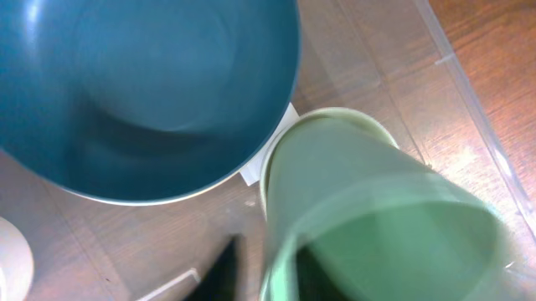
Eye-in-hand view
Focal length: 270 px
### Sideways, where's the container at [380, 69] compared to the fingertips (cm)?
10.7cm right

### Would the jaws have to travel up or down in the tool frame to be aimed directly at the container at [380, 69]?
up

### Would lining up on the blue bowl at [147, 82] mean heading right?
no

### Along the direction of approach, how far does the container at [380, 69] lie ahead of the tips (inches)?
7.7in

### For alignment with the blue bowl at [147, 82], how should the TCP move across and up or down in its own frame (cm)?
9.4cm left, 2.7cm up

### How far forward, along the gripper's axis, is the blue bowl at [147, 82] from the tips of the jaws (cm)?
14.3cm

